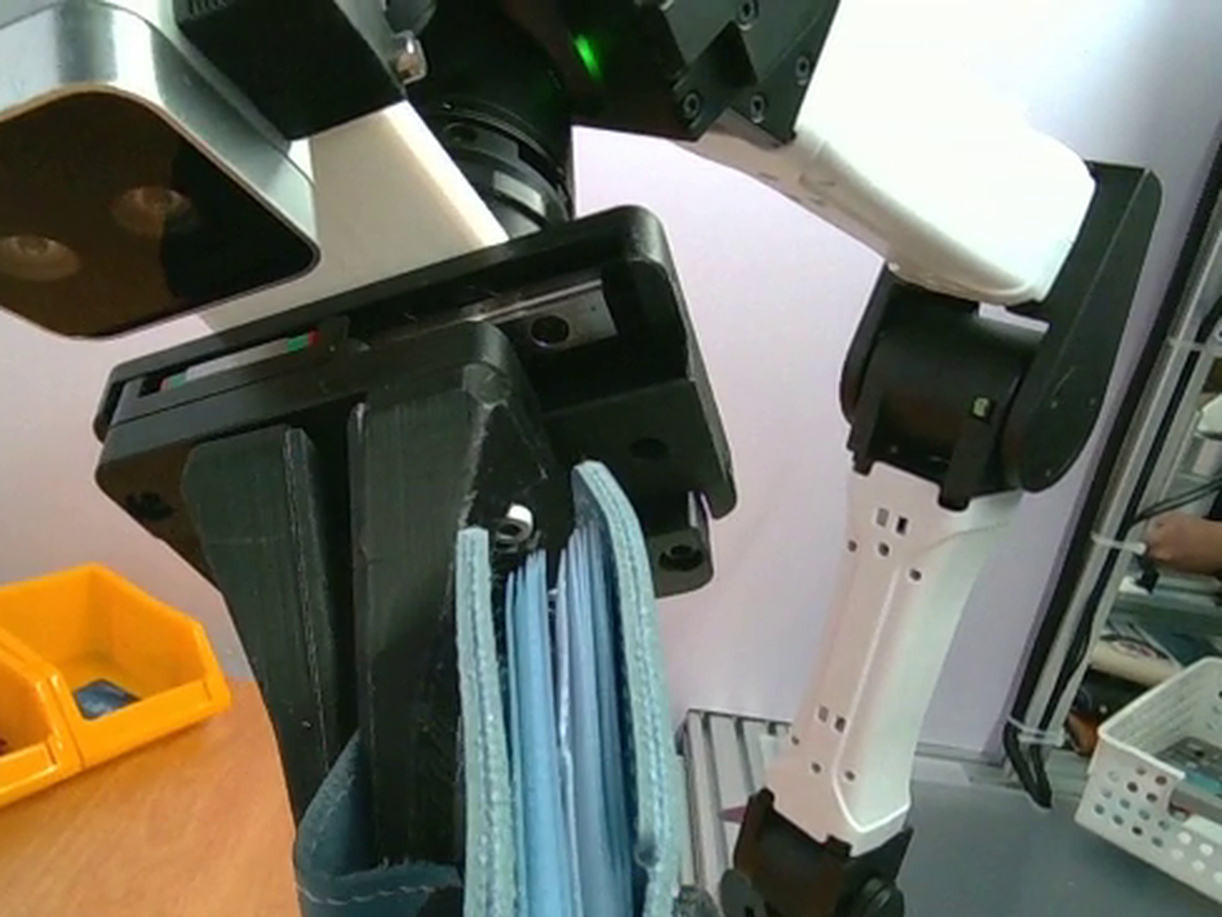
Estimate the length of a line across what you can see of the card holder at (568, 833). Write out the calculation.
Physical span ≈ 1.7 cm
Edges: (467, 833), (674, 833)
Span in the image = 674 − 467 = 207 px
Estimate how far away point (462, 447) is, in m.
0.132
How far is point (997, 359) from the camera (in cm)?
38.1
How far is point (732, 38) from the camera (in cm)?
21.3
